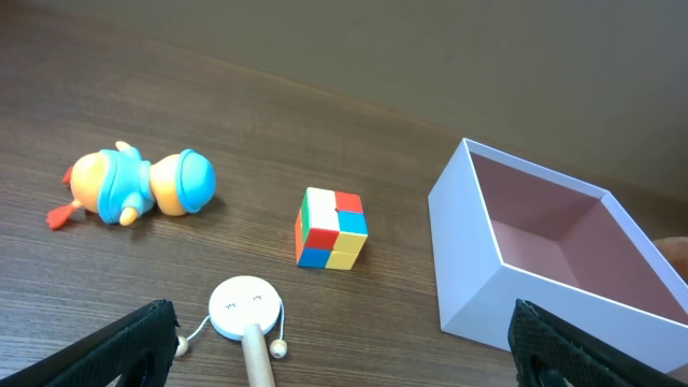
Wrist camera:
**Question:** The spot at <625, 102> or the spot at <108, 190>, which one's closer?
**Answer:** the spot at <108, 190>

**Question:** Give me the range from the camera to the spot at <218, 268>.
**Answer:** ~11.0 in

**Question:** What's the distance from my viewpoint to the spot at <256, 167>?
**Answer:** ~15.4 in

**Question:** Can you tell how far the spot at <531, 315> is from the camera?
**Answer:** ~3.3 in

